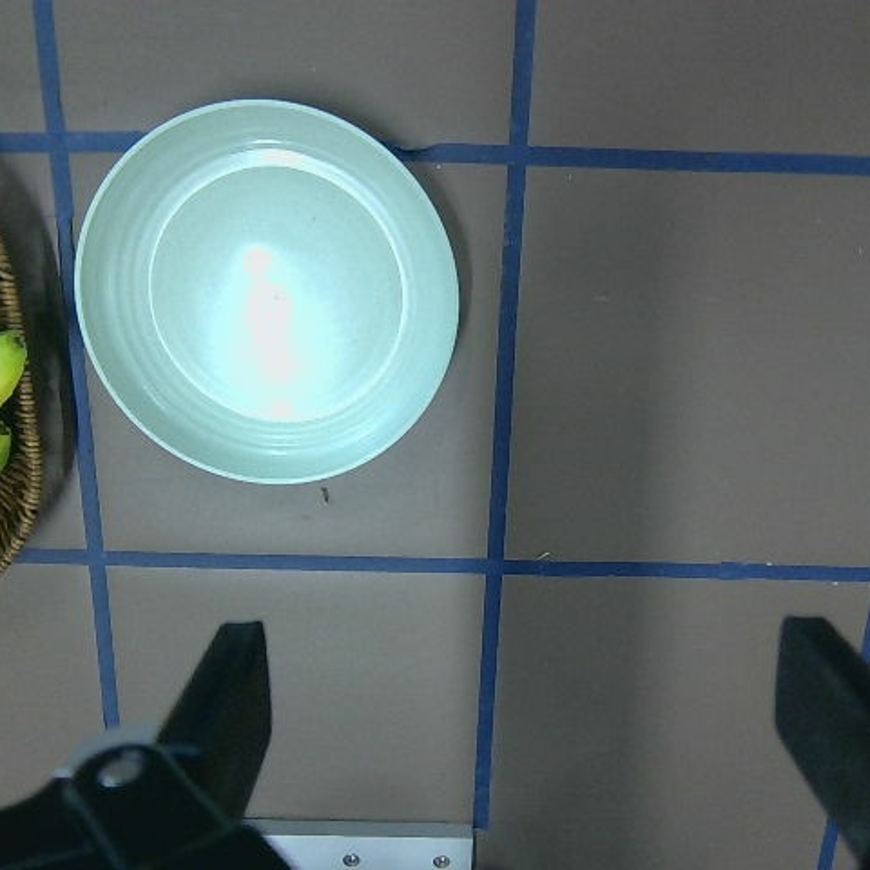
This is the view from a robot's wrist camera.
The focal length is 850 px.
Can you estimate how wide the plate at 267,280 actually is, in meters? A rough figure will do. 0.20
